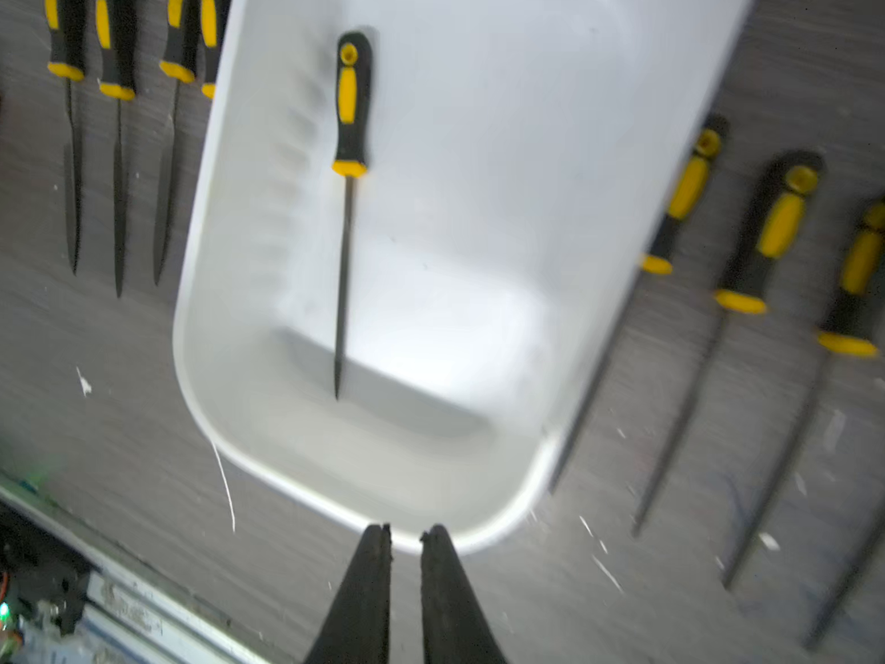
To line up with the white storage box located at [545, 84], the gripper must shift right.
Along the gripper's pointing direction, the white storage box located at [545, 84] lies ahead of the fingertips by 13.5 centimeters.
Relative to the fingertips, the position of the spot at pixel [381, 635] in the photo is lower.
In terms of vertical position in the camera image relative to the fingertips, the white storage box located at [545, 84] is further up.
